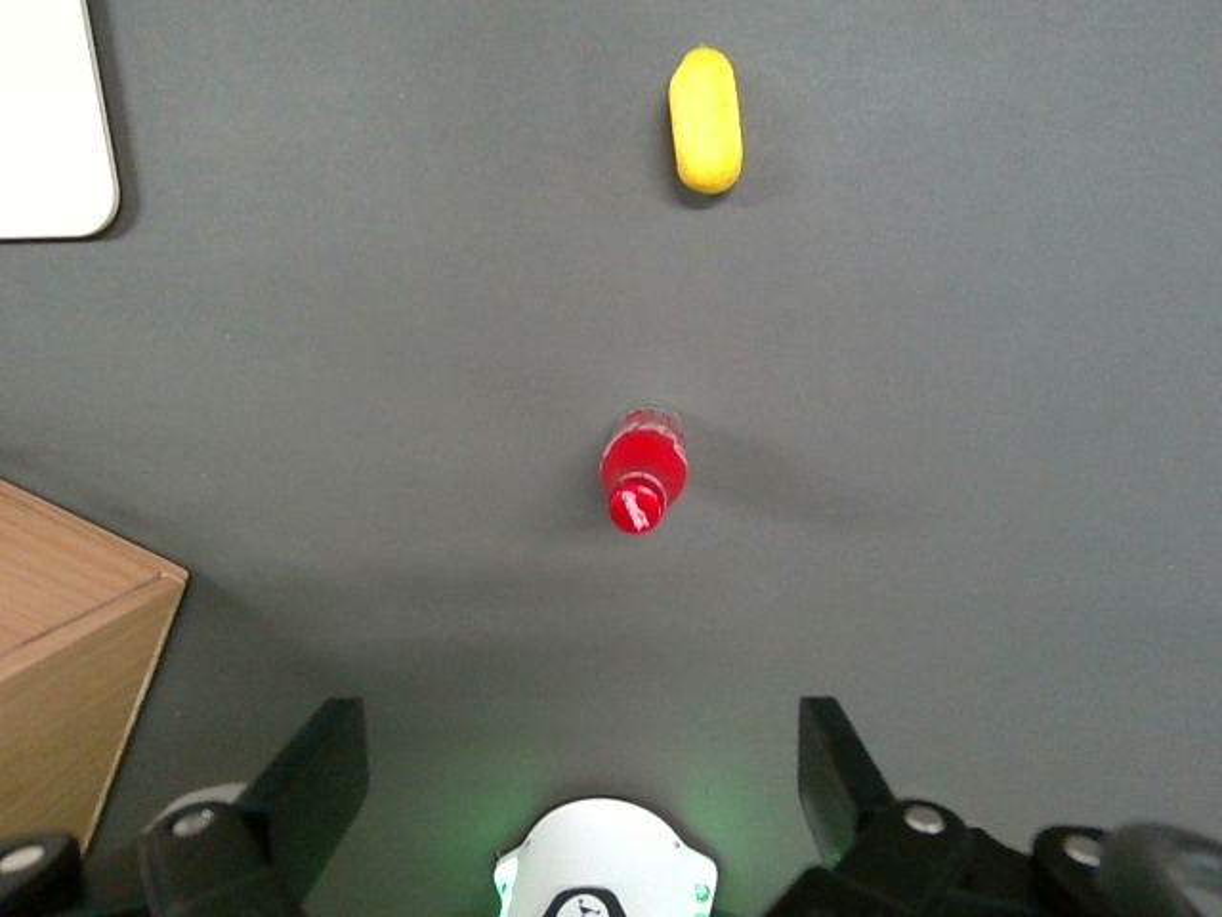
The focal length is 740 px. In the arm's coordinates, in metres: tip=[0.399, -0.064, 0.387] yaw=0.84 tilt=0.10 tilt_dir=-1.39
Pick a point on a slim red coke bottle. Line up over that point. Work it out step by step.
Slim red coke bottle: at (642, 467)
Where the gripper would land: (633, 462)
Offset right in the image ≈ 0.004 m
Offset up in the image ≈ -0.003 m
Image right, in the arm's axes = (cos(yaw), sin(yaw)) = (cos(0.84), sin(0.84)) = (0.667, 0.745)
Image up, in the arm's axes = (-sin(yaw), cos(yaw)) = (-0.745, 0.667)
Move = offset right * image right + offset up * image up = 0.004 * (0.667, 0.745) + (-0.003) * (-0.745, 0.667) = (0.005, 0.001) m
Goal = tip + move = (0.399, -0.064) + (0.005, 0.001) = (0.404, -0.063) m
Length of the move = sqrt(0.005^2 + 0.001^2) = 0.005 m
Lined up before the move (within 0.02 m)? 0.005 < 0.02, so yes
